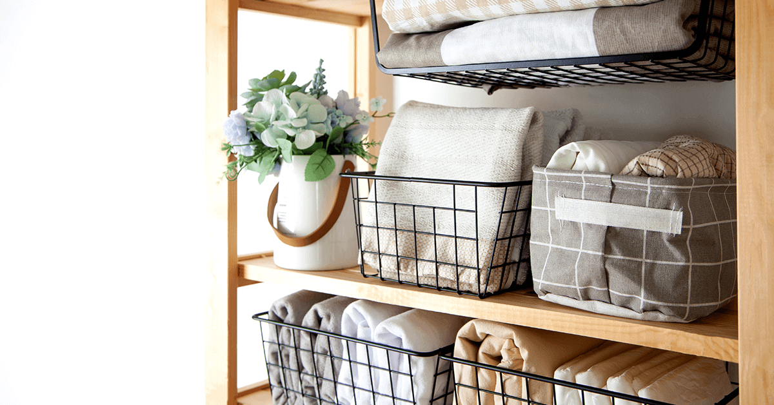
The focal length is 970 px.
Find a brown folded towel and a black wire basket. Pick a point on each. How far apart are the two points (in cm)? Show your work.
Brown folded towel: at (685, 160), depth ≈ 113.9 cm
Black wire basket: at (442, 232), depth ≈ 133.2 cm
Difference across the image ≈ 28.9 cm
Depth difference = 133.2 - 113.9 = 19.3 cm
Total distance = √(difference across the image² + depth difference²) = √(28.9² + 19.3²) = 34.8 cm
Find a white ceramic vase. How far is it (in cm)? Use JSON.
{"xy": [309, 217], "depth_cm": 148.7}
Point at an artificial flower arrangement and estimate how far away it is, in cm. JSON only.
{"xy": [295, 126], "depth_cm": 142.8}
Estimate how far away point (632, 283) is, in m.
1.141
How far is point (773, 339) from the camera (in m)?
1.047
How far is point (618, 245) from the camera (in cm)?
115.0
